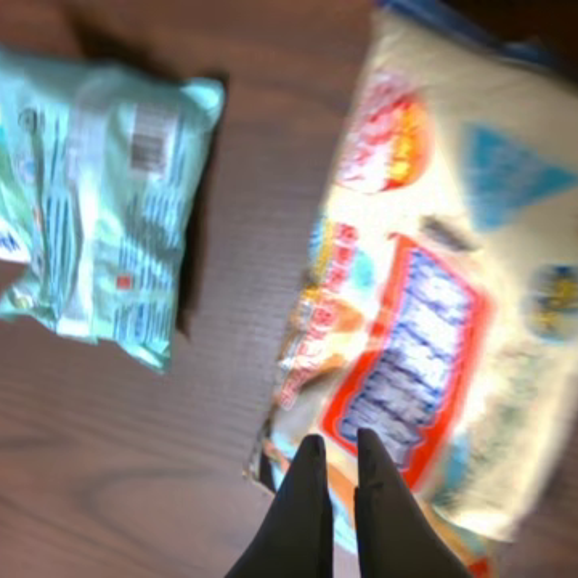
L/R offset from the jaws to the barcode = left by 6.7 cm
the teal packet at (x=109, y=129) horizontal side vs hand = left
Image up/down needed from the gripper's centerline for the barcode = up
